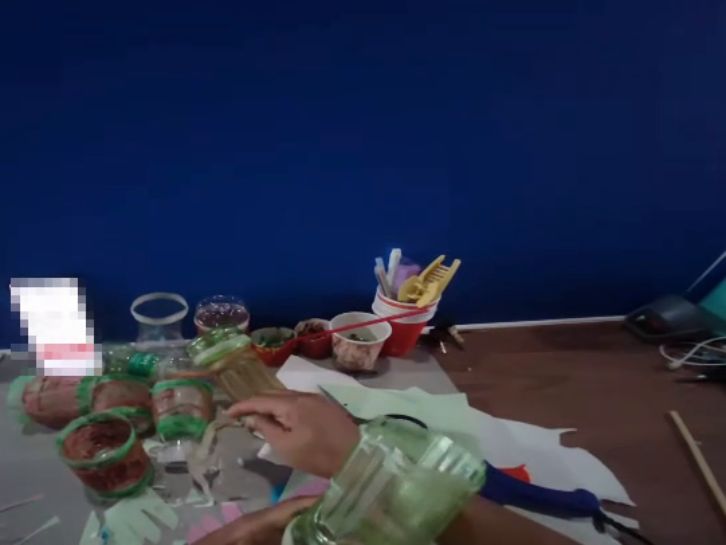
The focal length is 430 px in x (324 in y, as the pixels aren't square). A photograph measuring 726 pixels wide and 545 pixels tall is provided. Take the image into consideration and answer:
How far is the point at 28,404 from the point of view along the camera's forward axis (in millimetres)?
352

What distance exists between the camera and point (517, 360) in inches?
23.29

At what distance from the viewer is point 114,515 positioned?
0.299 m

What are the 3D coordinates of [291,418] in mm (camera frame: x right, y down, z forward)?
(-50, 140, 288)

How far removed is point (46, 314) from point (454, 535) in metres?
0.480

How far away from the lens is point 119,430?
13.52 inches

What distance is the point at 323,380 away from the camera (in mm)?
494

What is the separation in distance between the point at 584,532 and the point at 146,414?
0.418 metres

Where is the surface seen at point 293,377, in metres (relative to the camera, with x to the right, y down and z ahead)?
(-0.082, 0.166, 0.488)

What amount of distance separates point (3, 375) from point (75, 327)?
0.512 ft

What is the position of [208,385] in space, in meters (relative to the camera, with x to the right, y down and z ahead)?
(-0.163, 0.160, 0.415)

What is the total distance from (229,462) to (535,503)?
11.02 inches

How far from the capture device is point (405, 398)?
0.487m

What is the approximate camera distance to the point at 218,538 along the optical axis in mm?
216

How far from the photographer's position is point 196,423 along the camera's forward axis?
0.373 metres

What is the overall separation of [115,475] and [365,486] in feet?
0.810

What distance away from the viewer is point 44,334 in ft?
1.381

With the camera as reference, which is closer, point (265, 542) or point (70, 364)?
point (265, 542)

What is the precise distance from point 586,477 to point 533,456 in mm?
46
